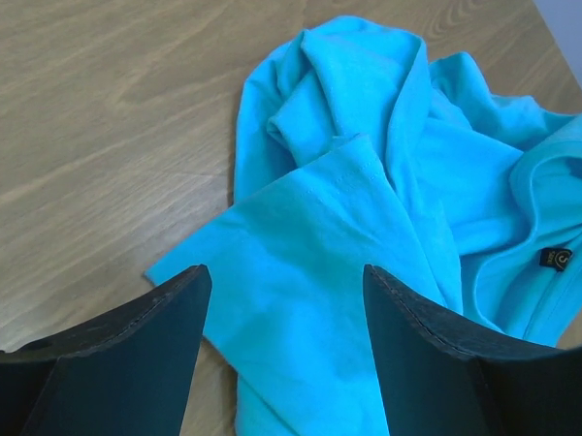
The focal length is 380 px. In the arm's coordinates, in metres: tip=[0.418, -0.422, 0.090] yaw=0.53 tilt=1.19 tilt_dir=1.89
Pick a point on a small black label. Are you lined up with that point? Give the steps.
Small black label: at (555, 258)
Going straight down, the gripper lands at: (243, 286)
Gap right in the picture ≈ 0.201 m
Gap up in the picture ≈ 0.023 m
Picture right, in the arm's axes = (cos(yaw), sin(yaw)) = (cos(0.53), sin(0.53)) = (0.863, 0.506)
Picture up, in the arm's axes = (-sin(yaw), cos(yaw)) = (-0.506, 0.863)
Move = gap right × picture right + gap up × picture up = 0.201 × (0.863, 0.506) + 0.023 × (-0.506, 0.863) = (0.162, 0.122) m
Target = tip + move = (0.418, -0.422) + (0.162, 0.122) = (0.580, -0.300) m
Distance to move = √(0.162² + 0.122²) = 0.203 m
Lined up (within 0.02 m)? 0.203 ≥ 0.02, so no
